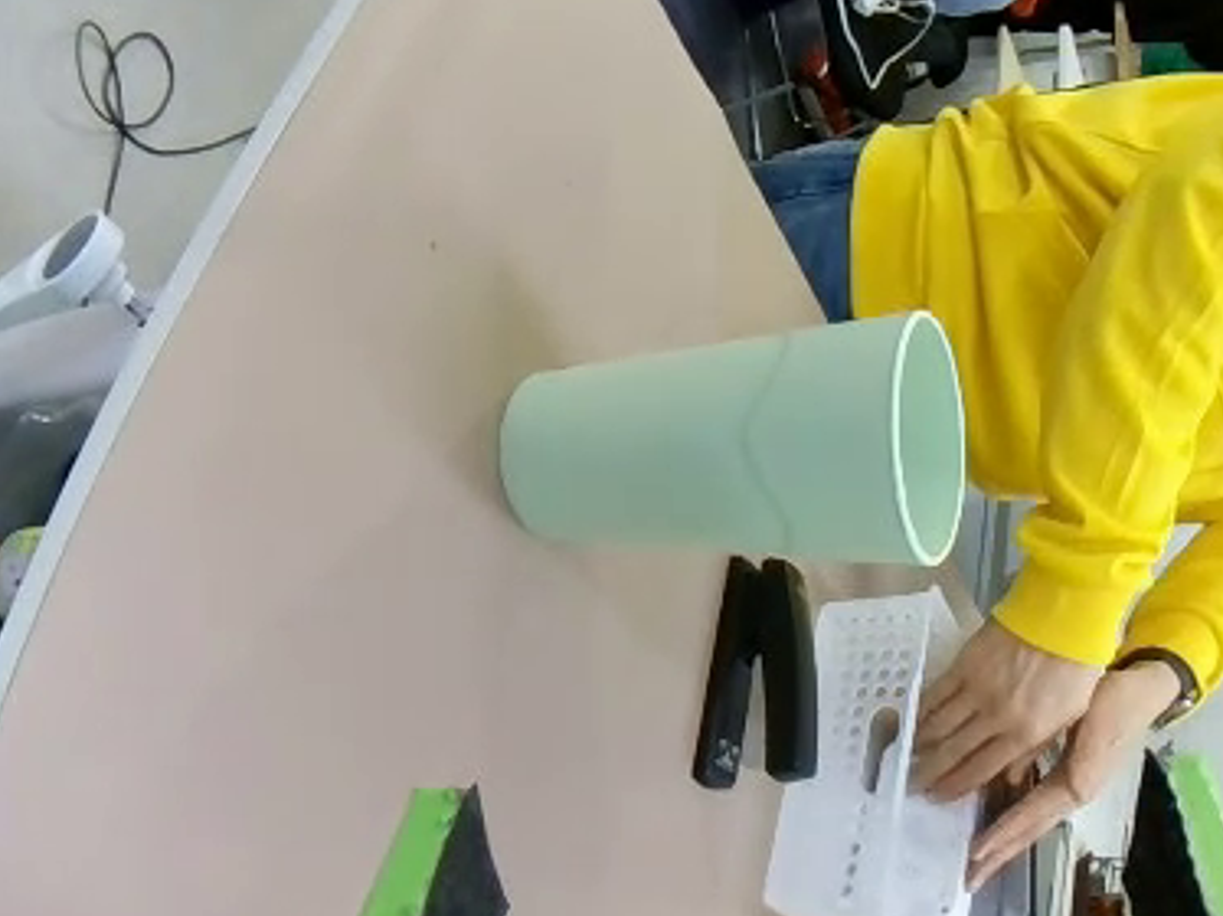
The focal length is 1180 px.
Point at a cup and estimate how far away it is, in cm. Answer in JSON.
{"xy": [806, 446], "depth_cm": 37.9}
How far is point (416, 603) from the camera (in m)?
0.40
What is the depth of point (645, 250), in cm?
55.3
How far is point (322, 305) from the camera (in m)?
0.36
